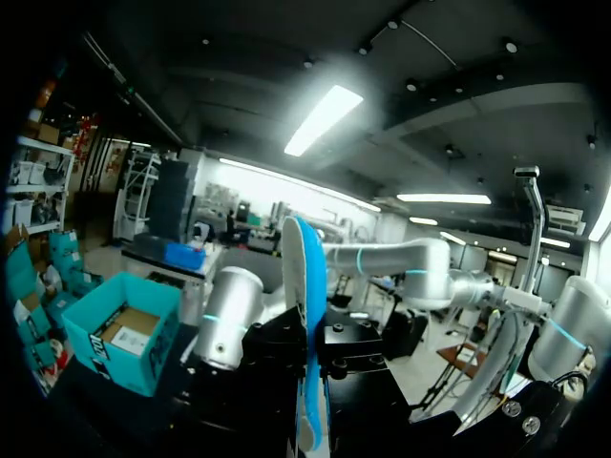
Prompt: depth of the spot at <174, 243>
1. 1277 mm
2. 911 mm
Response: 1

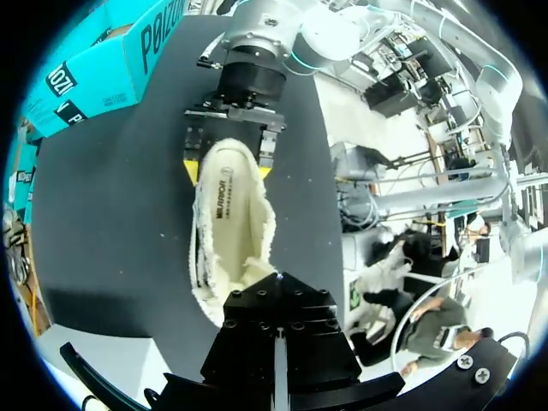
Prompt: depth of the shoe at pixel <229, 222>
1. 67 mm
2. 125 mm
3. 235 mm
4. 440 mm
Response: 3

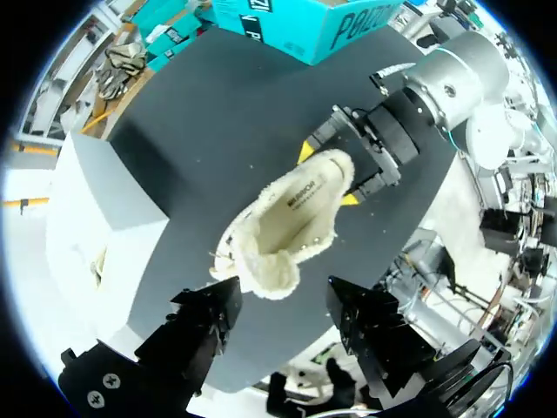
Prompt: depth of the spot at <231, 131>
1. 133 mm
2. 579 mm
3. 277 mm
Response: 3

